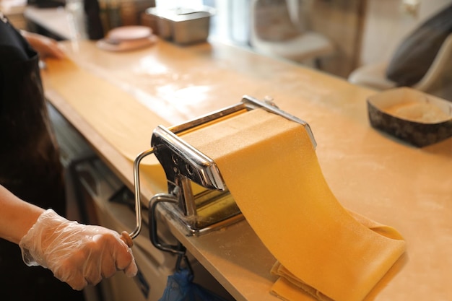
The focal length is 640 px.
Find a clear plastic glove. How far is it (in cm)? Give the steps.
Location: (76, 250)
Opposite edges: (22, 238), (136, 265)
Span in pixels = sqrt((136 - 22)**2 + (265 - 238)**2) = 117 px
True span ~ 15.9 cm
Depth = focal length * true span / span in pixels = 640 * 15.9 / 117 = 87.0 cm
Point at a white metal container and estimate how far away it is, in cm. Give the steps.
Location: (181, 24)
Opposite edges: (146, 18), (209, 27)
Span in pixels = sqrt((209 - 146)**2 + (27 - 18)**2) = 64 px
True span ~ 16.7 cm
Depth = focal length * true span / span in pixels = 640 * 16.7 / 64 = 167.0 cm
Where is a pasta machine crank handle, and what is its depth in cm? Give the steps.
Location: (137, 199)
Opposite edges: (130, 246), (144, 151)
Span in pixels = sqrt((144 - 130)**2 + (246 - 151)**2) = 96 px
True span ~ 13.9 cm
Depth = focal length * true span / span in pixels = 640 * 13.9 / 96 = 92.7 cm
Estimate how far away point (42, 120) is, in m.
1.210
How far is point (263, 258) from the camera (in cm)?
93.6
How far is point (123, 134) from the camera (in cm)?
122.0
